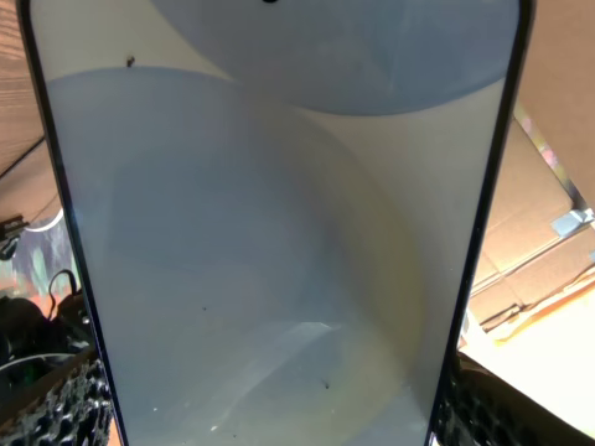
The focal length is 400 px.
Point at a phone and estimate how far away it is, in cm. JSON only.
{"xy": [277, 130], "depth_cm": 6.4}
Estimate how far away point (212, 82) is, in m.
0.06
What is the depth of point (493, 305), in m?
0.99
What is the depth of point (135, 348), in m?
0.08
